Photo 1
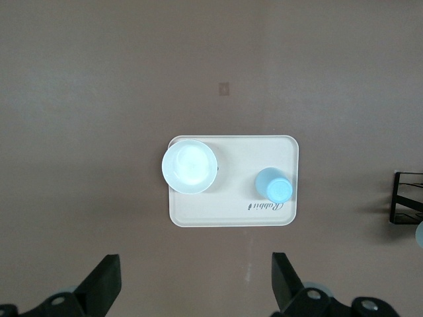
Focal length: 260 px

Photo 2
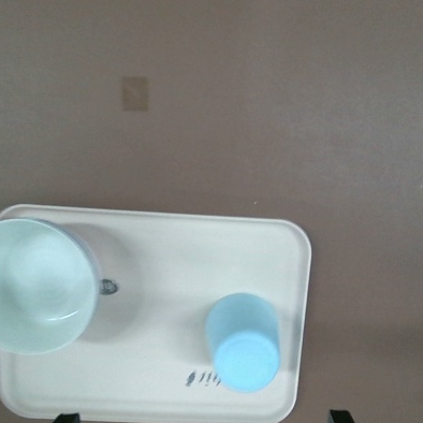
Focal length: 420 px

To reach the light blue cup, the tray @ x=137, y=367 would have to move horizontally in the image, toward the right.
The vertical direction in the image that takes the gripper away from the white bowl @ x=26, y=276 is down.
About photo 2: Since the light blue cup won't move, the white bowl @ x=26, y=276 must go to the right in the image to meet it.
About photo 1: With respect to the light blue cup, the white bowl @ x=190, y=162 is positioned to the left in the frame.
